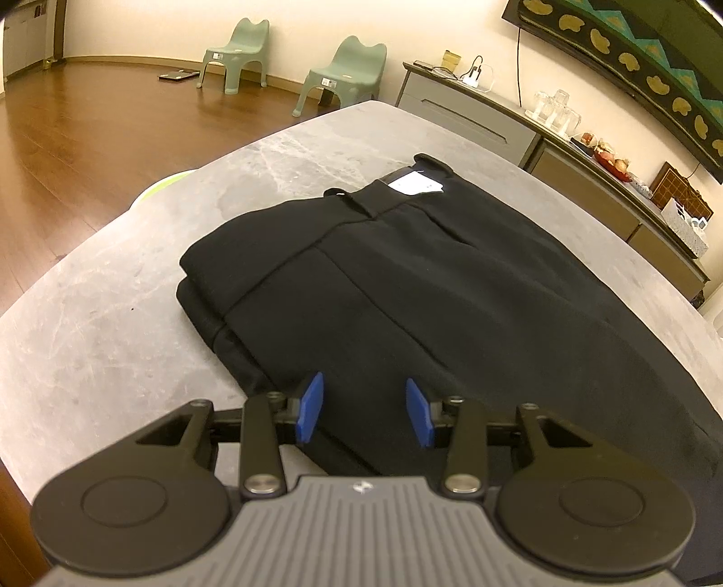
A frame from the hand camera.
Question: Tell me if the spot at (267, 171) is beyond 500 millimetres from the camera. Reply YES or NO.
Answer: NO

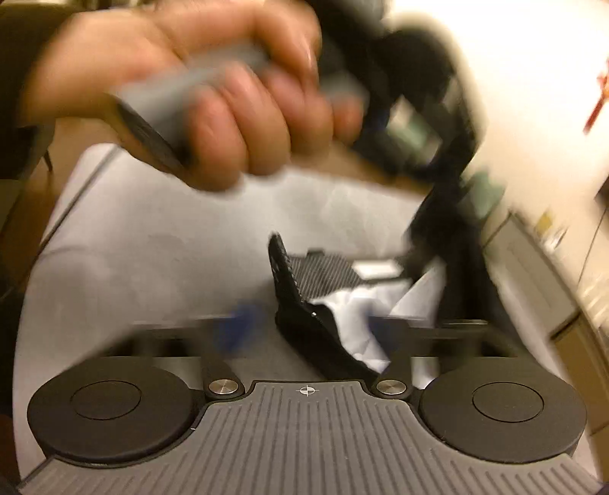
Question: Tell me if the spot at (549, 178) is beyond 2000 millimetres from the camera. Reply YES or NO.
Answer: NO

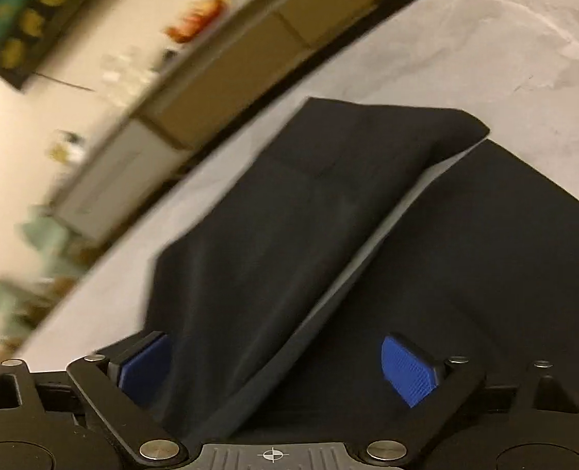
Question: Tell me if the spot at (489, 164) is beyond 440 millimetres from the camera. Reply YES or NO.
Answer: NO

